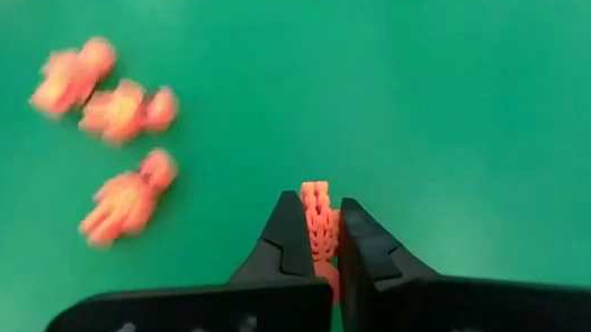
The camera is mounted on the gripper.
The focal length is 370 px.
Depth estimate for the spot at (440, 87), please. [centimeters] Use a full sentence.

Seen from the camera, the spot at (440, 87) lies at a depth of 14.6 cm.

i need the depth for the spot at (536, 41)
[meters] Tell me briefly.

The depth of the spot at (536, 41) is 0.152 m.

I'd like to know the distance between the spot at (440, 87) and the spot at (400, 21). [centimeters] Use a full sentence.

The vector from the spot at (440, 87) to the spot at (400, 21) has a length of 3.5 cm.

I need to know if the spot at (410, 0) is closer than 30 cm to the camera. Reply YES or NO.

YES

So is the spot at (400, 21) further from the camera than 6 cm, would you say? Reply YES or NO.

YES

